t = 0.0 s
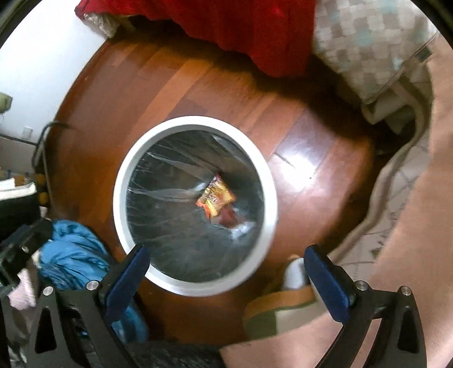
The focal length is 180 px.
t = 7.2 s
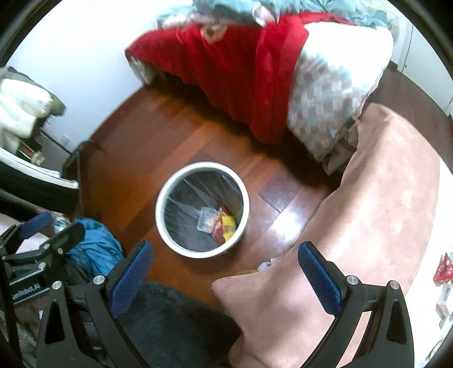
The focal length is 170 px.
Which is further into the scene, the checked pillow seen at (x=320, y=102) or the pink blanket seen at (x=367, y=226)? I think the checked pillow.
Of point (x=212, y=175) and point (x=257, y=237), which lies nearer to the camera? Point (x=212, y=175), I think.
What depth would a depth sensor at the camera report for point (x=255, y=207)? About 67.8 cm from the camera.
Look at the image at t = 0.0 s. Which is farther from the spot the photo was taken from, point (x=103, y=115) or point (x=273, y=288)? Point (x=103, y=115) is the more distant one.
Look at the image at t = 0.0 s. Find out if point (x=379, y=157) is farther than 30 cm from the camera yes
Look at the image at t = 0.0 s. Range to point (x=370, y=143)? Point (x=370, y=143) sits about 40.3 cm away.
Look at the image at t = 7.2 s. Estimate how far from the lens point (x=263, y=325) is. It's roughly 17.0 cm from the lens.
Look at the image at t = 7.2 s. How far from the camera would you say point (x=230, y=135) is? Around 83.5 cm.
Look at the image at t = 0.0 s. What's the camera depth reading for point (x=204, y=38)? Looks like 46.5 cm.
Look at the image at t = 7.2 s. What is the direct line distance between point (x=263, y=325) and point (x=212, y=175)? Straight line: 39.6 cm.
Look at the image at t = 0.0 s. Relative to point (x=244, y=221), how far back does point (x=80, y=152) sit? by 27.6 cm
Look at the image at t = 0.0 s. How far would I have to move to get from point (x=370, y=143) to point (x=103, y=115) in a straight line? Close to 106.2 cm.
